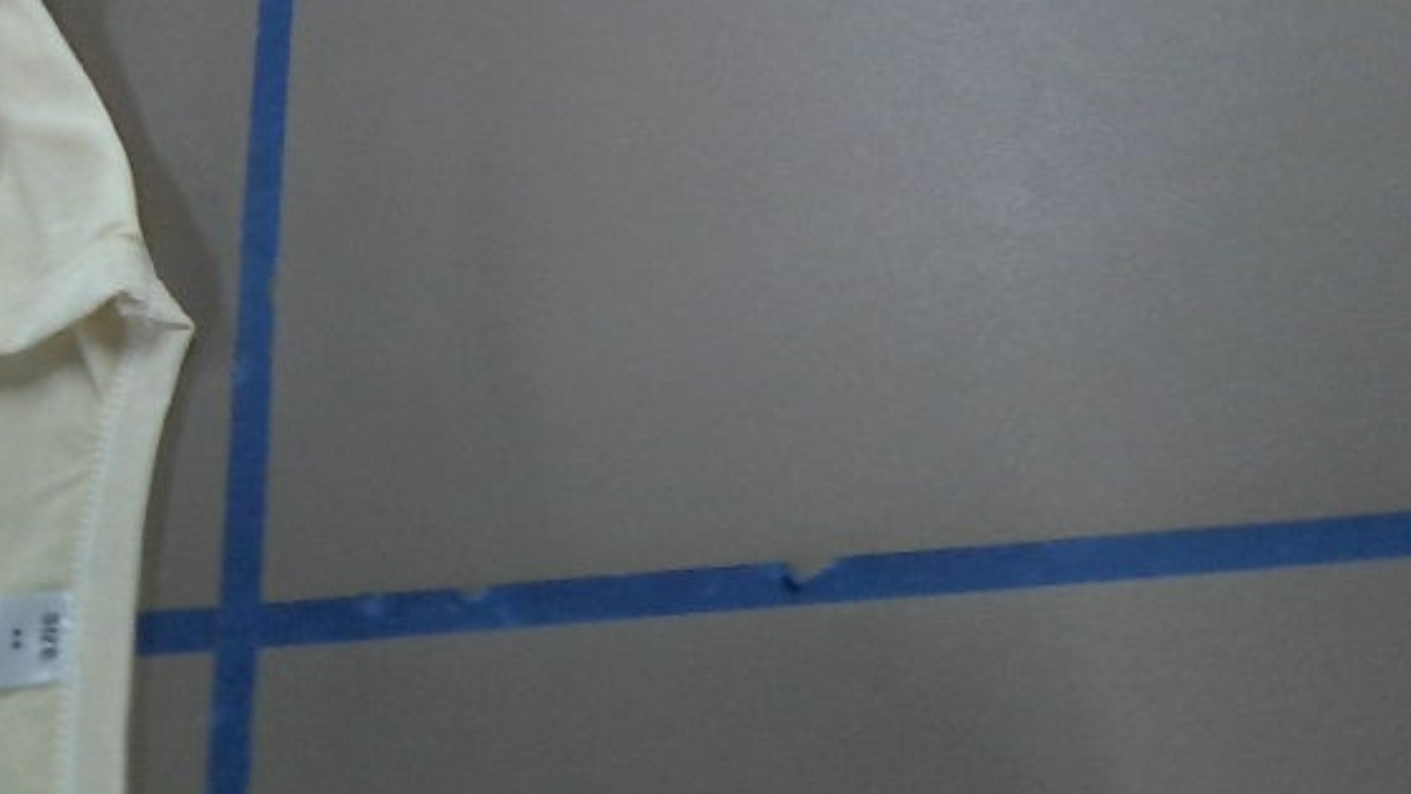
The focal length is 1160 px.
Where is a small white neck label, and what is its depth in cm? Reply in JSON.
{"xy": [6, 641], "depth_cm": 26.5}
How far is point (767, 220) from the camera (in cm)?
29.7
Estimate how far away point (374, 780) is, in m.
0.250
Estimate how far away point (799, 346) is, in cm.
28.3
